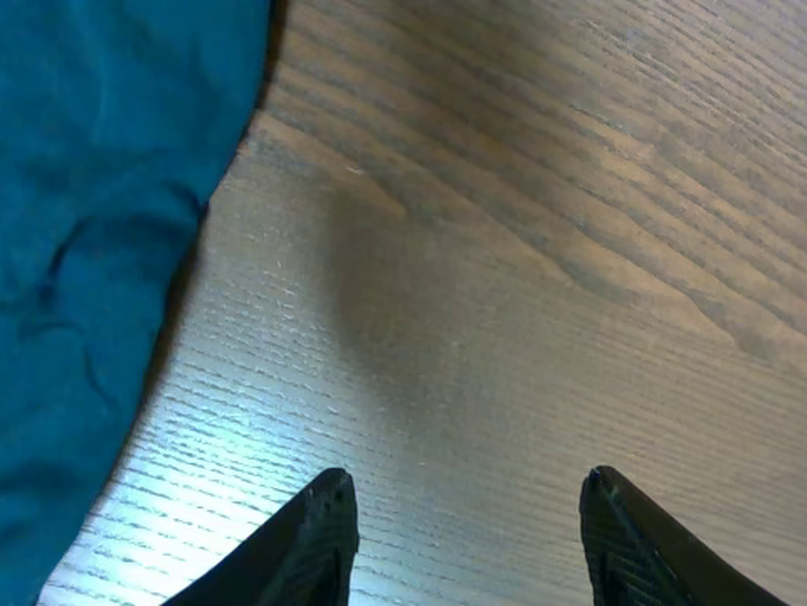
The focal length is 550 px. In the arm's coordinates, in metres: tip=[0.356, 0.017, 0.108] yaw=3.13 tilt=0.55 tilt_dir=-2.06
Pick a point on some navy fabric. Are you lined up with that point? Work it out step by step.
Navy fabric: pixel (93, 93)
Where the gripper would land: (382, 397)
Offset right in the image ~ -0.092 m
Offset up in the image ~ 0.098 m
Image right, in the arm's axes = (cos(yaw), sin(yaw)) = (cos(3.13), sin(3.13)) = (-1.000, 0.012)
Image up, in the arm's axes = (-sin(yaw), cos(yaw)) = (-0.012, -1.000)
Move = offset right * image right + offset up * image up = -0.092 * (-1.000, 0.012) + 0.098 * (-0.012, -1.000) = (0.091, -0.099) m
Target = tip + move = (0.356, 0.017) + (0.091, -0.099) = (0.447, -0.082) m
Length of the move = sqrt(0.091**2 + (-0.099)**2) = 0.134 m
Lined up (within 0.02 m)? 0.134 >= 0.02, so no
